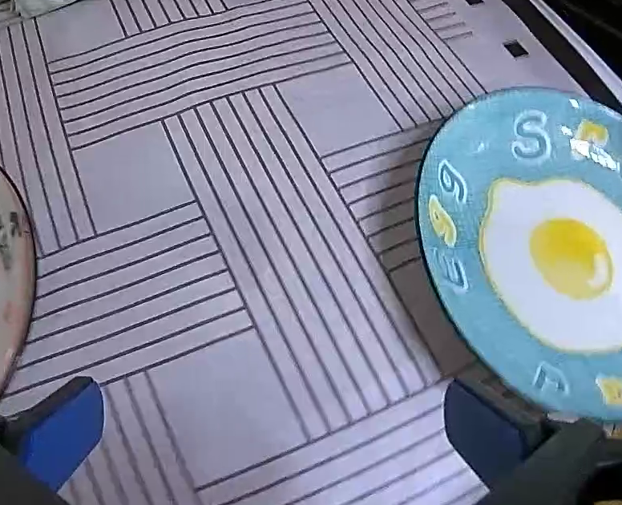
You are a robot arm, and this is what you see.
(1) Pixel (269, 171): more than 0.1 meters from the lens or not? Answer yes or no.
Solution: yes
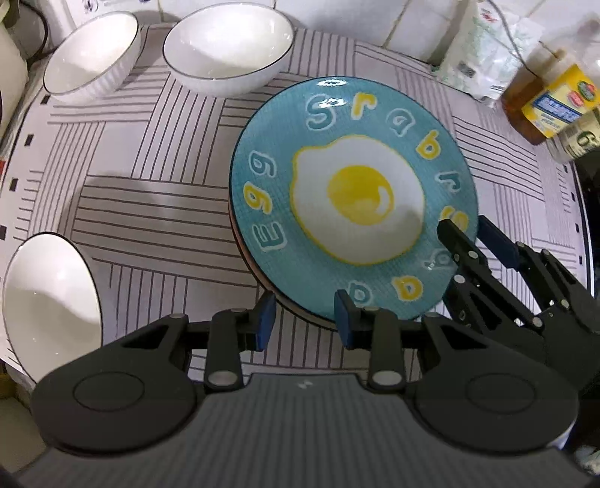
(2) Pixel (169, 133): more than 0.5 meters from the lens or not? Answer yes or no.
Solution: no
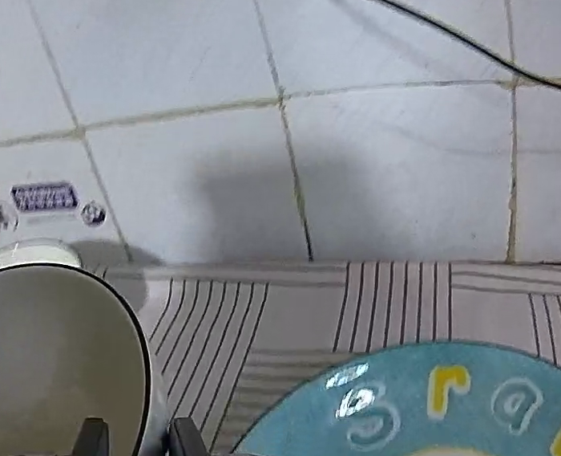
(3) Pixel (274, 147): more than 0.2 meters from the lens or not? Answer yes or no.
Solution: yes
